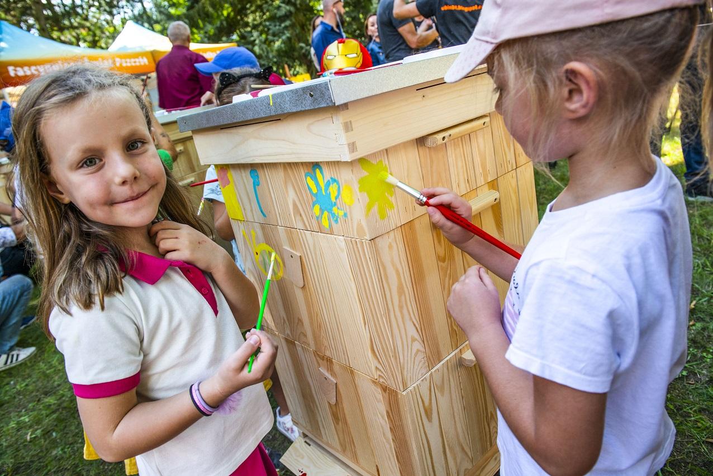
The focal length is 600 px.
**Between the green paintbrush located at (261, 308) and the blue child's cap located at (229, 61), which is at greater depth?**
The blue child's cap

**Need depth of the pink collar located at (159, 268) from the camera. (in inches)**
31.9in

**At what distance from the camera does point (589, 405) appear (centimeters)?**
58.6cm

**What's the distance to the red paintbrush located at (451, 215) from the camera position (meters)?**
0.811m

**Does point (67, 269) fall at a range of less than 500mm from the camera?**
Nope

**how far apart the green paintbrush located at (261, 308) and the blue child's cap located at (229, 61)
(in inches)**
46.3in

